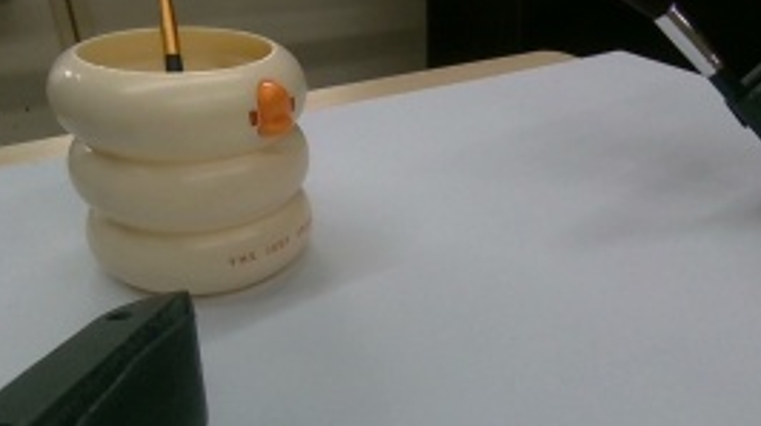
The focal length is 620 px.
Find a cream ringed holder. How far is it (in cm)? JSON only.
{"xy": [187, 167], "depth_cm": 24.6}
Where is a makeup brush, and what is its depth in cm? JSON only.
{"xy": [673, 15], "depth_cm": 33.4}
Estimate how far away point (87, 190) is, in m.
0.253
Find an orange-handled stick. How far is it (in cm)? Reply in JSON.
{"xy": [170, 21], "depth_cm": 28.5}
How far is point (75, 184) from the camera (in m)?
0.256
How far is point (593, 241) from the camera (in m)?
0.346
